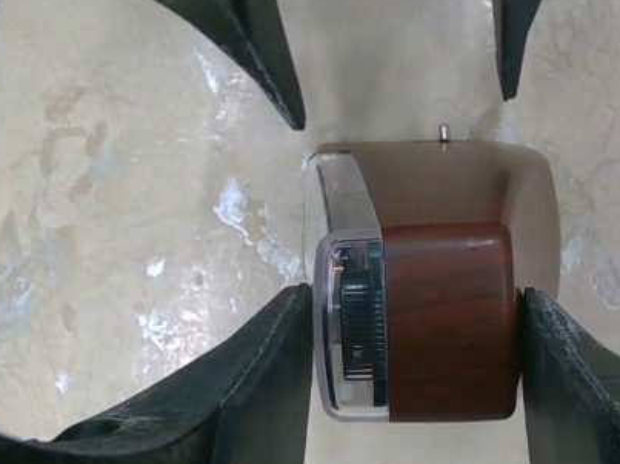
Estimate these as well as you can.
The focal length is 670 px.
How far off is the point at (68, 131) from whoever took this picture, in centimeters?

36.2 centimeters

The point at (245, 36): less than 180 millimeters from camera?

no

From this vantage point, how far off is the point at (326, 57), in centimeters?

34.3 centimeters

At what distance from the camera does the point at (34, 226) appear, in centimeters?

35.9 centimeters

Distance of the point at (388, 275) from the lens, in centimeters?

12.6 centimeters

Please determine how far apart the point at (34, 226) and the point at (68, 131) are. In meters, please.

0.051 meters

